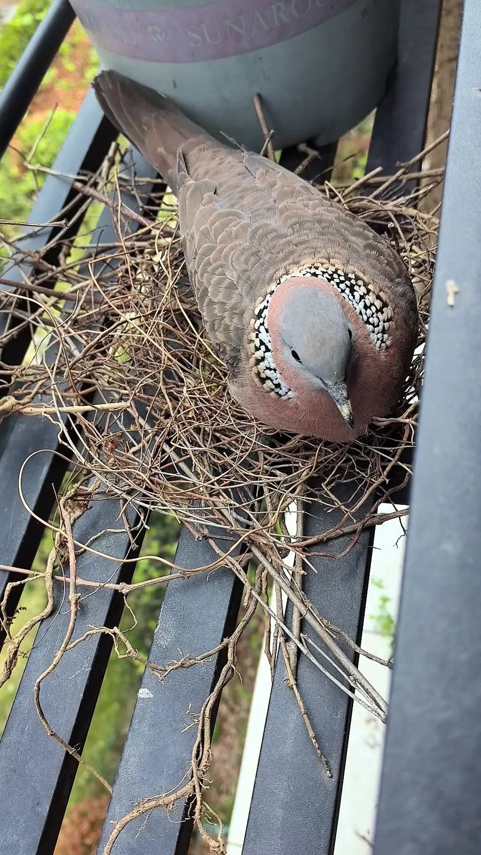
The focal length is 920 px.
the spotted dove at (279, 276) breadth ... 0.106 m
